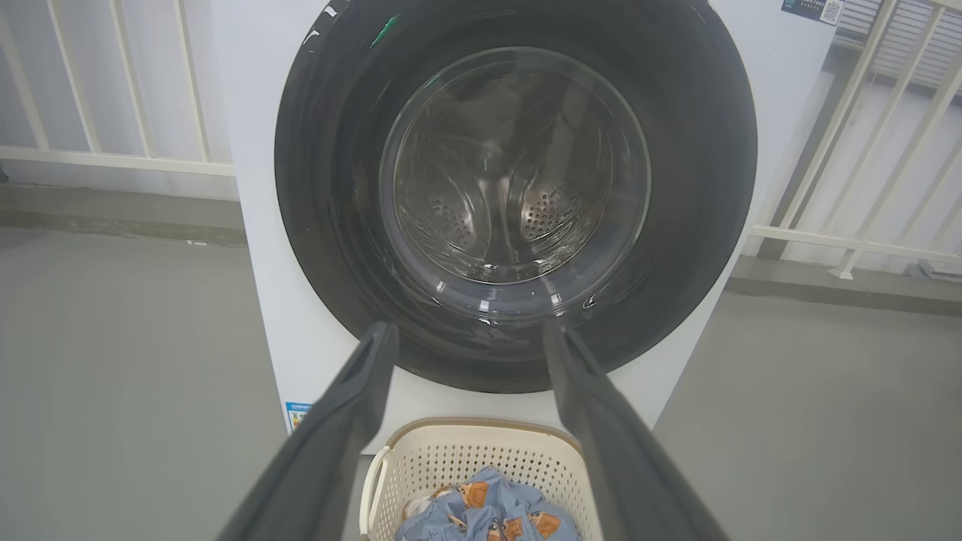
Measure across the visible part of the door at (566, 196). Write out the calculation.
Physical span ≈ 46.4 cm
Edge pixels: (277, 196), (751, 196)
Apparent span = 751 − 277 = 474 px
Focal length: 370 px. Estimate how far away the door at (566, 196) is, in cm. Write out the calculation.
Distance = focal length × physical span ÷ apparent span = 370 × 46.4 ÷ 474 = 36.2 cm
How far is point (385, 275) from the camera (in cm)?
43.1
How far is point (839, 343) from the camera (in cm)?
108.5
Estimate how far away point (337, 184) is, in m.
0.38
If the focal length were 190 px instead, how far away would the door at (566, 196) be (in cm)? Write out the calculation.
Distance = focal length × physical span ÷ apparent span = 190 × 46.4 ÷ 474 = 18.6 cm
